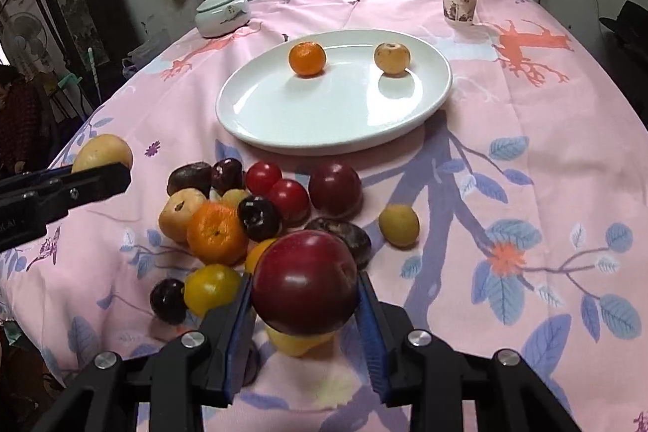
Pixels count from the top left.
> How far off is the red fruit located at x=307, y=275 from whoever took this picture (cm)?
Around 10.3 cm.
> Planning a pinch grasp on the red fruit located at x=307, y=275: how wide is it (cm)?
Close to 3.8 cm.
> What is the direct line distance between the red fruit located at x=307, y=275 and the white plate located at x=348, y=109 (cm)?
I get 23.4 cm.
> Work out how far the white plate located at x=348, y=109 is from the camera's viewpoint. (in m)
Roughly 0.299 m from the viewpoint.
